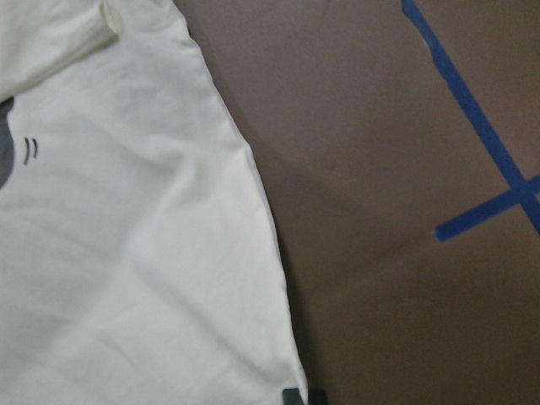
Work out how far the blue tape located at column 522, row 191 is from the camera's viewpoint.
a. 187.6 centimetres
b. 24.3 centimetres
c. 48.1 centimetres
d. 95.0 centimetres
b
